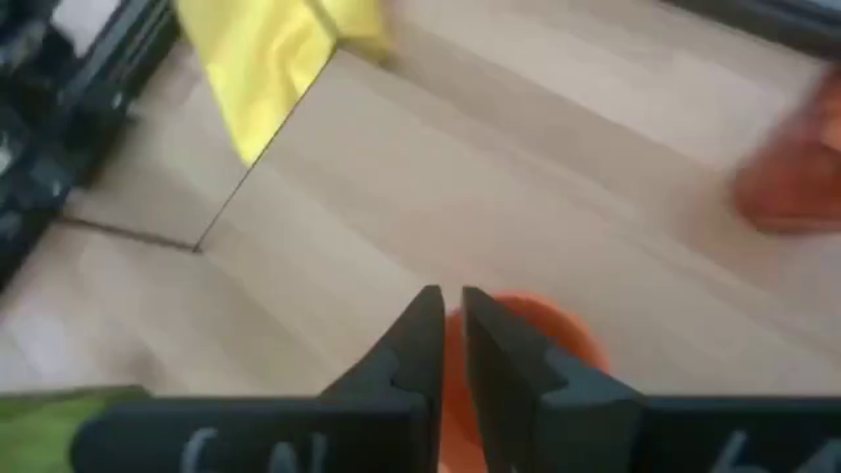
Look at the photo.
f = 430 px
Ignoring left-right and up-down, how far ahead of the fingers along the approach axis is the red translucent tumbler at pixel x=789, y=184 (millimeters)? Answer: 124
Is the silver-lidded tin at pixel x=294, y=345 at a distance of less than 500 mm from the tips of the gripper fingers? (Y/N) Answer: not in view
